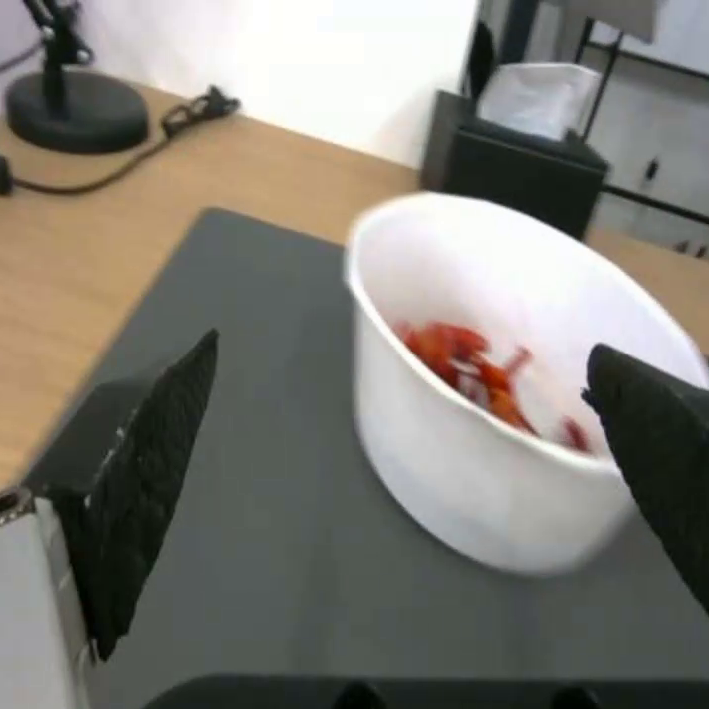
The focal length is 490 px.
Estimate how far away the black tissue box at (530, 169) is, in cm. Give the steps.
Physical span ~ 21.5 cm
Opposite edges: (429, 137), (599, 192)
Apparent span = sqrt((599 - 429)**2 + (192 - 137)**2) = 179 px
Depth = focal length * physical span / apparent span = 490 * 21.5 / 179 = 58.9 cm
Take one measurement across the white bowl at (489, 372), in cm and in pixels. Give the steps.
Physical span ~ 22.1 cm
Opposite edges: (401, 504), (577, 242)
Apparent span = sqrt((577 - 401)**2 + (504 - 242)**2) = 316 px
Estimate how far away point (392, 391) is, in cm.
26.5
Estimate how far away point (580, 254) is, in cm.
38.3
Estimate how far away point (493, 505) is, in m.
0.264
